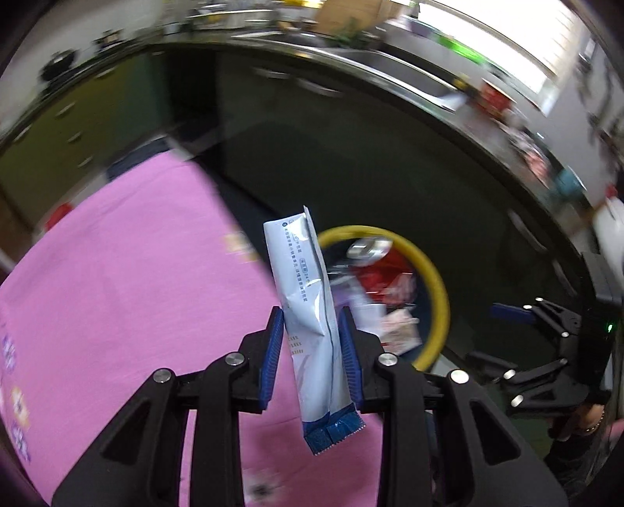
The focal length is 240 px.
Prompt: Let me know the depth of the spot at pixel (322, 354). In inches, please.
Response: The camera is 4.2 inches from the spot at pixel (322, 354).

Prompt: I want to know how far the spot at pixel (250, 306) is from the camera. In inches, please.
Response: That's 8.9 inches.

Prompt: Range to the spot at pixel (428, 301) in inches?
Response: Around 13.2 inches.

